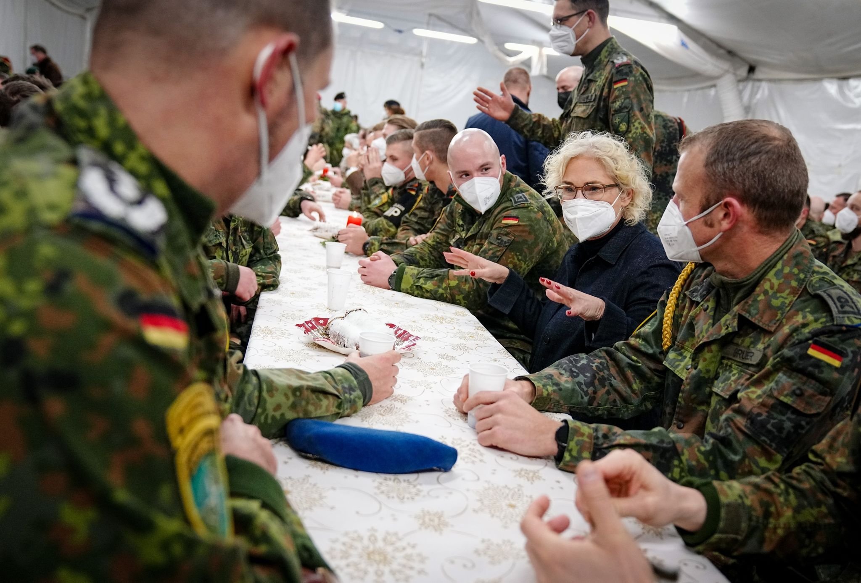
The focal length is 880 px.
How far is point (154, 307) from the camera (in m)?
0.790
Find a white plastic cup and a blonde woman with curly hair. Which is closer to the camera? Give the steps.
White plastic cup: at (485, 384), depth ≈ 128.0 cm
Blonde woman with curly hair: at (592, 263), depth ≈ 196.7 cm
Comparison: 128.0 < 196.7
Closer: white plastic cup
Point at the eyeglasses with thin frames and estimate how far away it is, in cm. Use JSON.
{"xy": [582, 190], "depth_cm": 194.0}
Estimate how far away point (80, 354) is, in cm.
75.3
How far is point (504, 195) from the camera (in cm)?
228.3
